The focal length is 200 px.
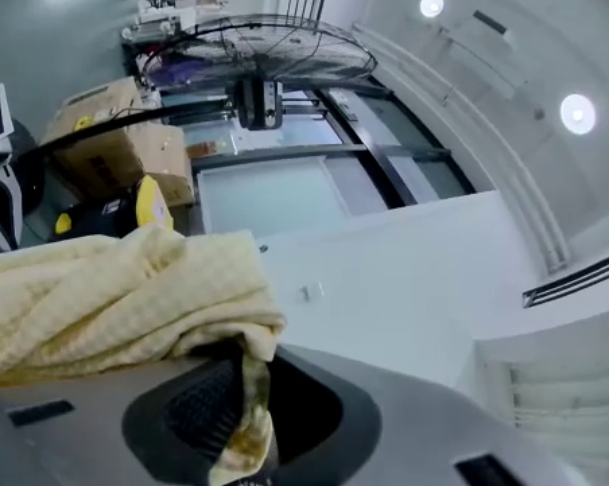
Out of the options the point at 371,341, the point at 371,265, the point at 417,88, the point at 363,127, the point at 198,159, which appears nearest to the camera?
the point at 371,341

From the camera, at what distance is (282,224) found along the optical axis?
1.66 m

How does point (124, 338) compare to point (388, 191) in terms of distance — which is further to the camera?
point (388, 191)

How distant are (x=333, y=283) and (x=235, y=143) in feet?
5.51

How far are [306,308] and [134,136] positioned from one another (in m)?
1.29

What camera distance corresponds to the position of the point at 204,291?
9.1 centimetres

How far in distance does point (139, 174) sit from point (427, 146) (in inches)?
159.91

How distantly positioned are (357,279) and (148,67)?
3.27 metres

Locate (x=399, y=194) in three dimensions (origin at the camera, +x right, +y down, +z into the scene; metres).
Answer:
(1.006, -0.501, 2.103)

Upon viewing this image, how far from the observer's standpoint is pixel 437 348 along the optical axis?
1226mm

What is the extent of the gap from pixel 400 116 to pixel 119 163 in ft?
14.36

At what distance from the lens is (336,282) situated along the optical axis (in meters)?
1.21

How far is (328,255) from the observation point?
126.8 centimetres

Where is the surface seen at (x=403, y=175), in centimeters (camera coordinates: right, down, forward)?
(126.0, -83.0, 247.2)

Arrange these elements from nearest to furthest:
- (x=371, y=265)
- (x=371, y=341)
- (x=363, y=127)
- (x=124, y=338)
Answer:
(x=124, y=338) → (x=371, y=341) → (x=371, y=265) → (x=363, y=127)

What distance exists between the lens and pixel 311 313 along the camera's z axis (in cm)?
109.3

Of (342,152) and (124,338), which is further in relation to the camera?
(342,152)

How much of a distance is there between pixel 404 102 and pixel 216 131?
384.3 centimetres

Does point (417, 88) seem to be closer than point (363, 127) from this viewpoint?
No

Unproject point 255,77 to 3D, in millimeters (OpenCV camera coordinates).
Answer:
(-139, -559, 561)

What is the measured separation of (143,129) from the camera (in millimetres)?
865

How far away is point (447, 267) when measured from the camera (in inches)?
60.50

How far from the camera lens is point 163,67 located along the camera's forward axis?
5.548 feet
